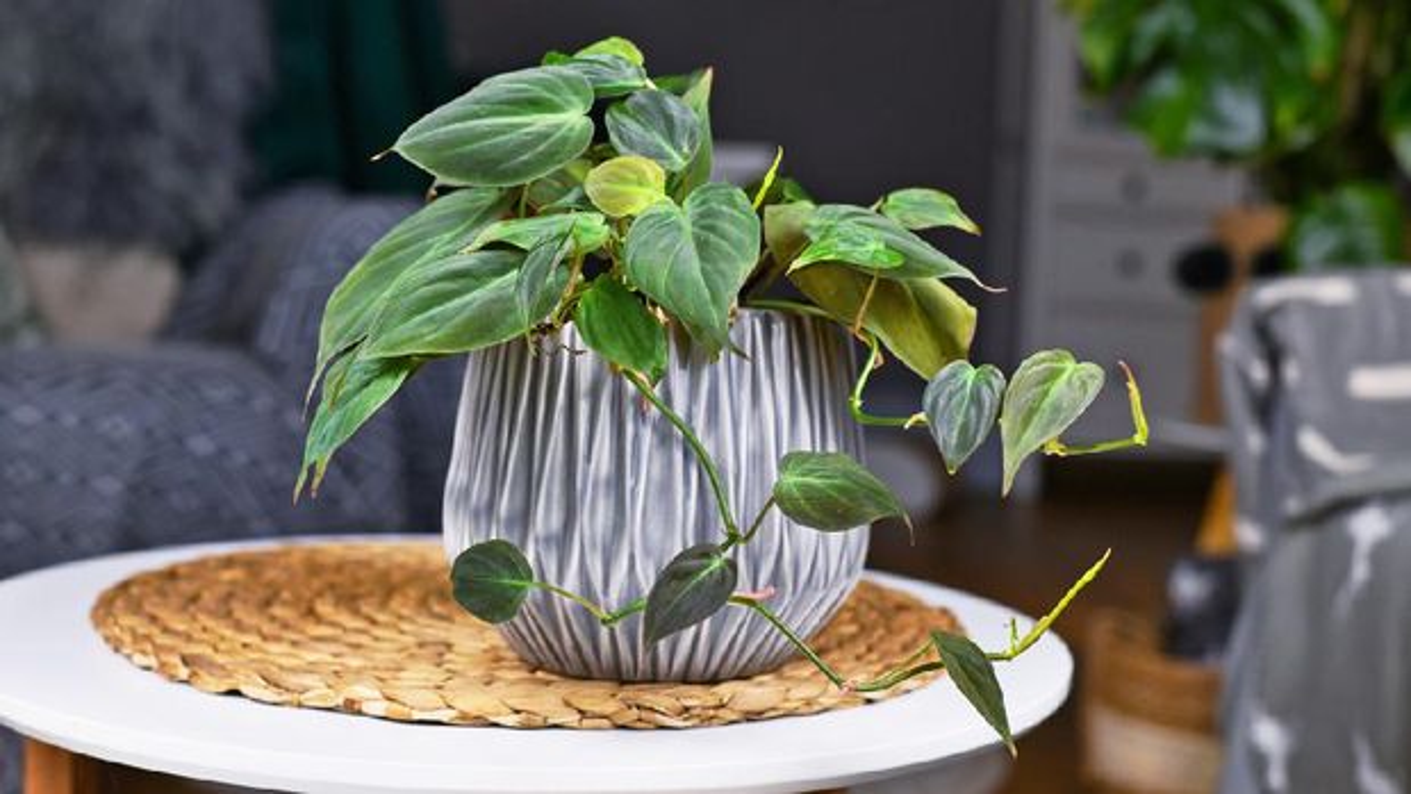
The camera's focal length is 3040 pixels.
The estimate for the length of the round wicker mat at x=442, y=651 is 0.37 m.
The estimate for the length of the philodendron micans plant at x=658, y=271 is 0.33 m.
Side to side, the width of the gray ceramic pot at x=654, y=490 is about 0.17 m.
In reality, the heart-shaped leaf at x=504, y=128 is 0.04 m wide.
